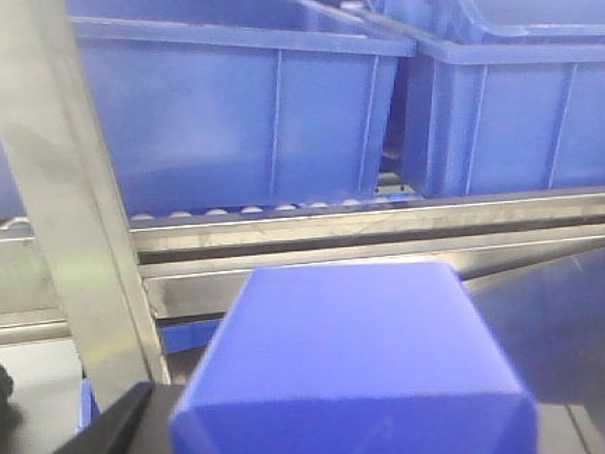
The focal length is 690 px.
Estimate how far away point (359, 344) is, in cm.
9.8
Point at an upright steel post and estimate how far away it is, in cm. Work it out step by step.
Location: (67, 200)
Edge pixels: (22, 201), (112, 167)
Span in the image = √((112 - 22)² + (201 - 167)²) = 96 px
Physical span ≈ 6.6 cm
Distance from the camera = focal length × physical span / span in the image = 690 × 6.6 / 96 = 47.4 cm
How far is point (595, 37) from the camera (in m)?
0.69
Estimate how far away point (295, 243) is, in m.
0.66
